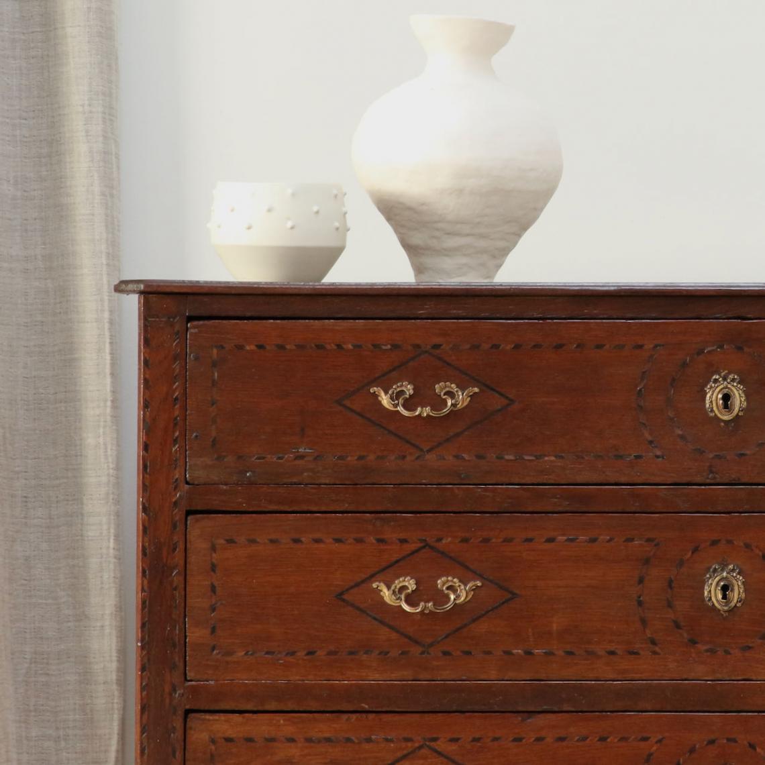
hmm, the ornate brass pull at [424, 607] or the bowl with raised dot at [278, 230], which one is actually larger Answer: bowl with raised dot
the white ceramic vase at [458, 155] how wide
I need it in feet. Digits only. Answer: 0.8
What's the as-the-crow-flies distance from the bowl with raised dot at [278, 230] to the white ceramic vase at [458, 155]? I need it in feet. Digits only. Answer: 0.7
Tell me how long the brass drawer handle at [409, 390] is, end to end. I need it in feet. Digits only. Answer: 0.4
